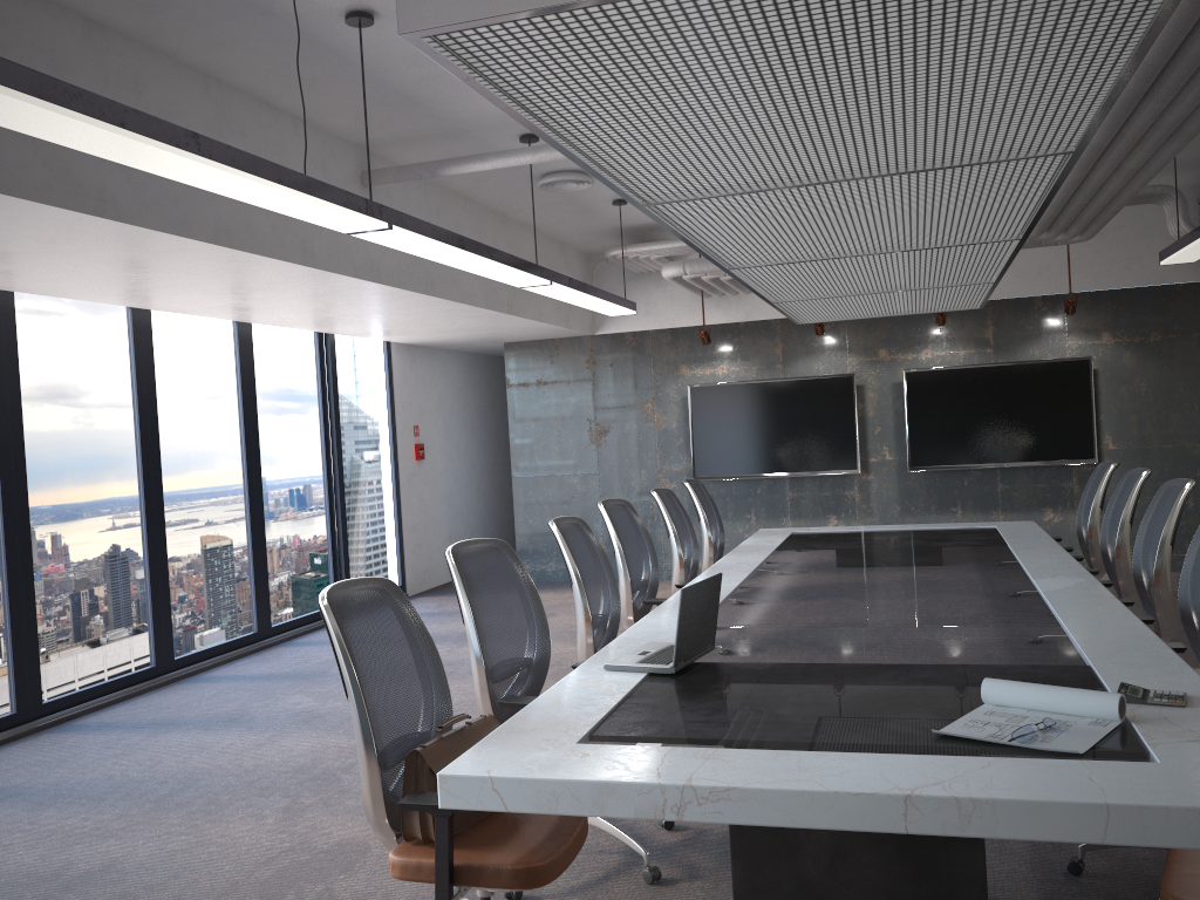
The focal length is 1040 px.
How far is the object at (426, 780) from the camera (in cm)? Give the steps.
Edges: (493, 716), (405, 840)
True size ~ 43.4 cm
Size in pixels = sqrt((493 - 405)**2 + (840 - 716)**2) = 152 px
Distance = focal length * true size / size in pixels = 1040 * 43.4 / 152 = 296.9 cm
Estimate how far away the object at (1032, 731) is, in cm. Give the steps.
Edges: (1009, 740), (1057, 724)
True size ~ 12.5 cm
Size in pixels = sqrt((1057 - 1009)**2 + (740 - 724)**2) = 51 px
Distance = focal length * true size / size in pixels = 1040 * 12.5 / 51 = 254.9 cm
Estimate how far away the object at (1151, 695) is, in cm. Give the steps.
Edges: (1116, 690), (1186, 703)
True size ~ 19.0 cm
Size in pixels = sqrt((1186 - 1116)**2 + (703 - 690)**2) = 71 px
Distance = focal length * true size / size in pixels = 1040 * 19.0 / 71 = 278.3 cm
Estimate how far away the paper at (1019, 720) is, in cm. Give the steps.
Edges: (935, 732), (1125, 703)
True size ~ 48.4 cm
Size in pixels = sqrt((1125 - 935)**2 + (732 - 703)**2) = 192 px
Distance = focal length * true size / size in pixels = 1040 * 48.4 / 192 = 262.2 cm
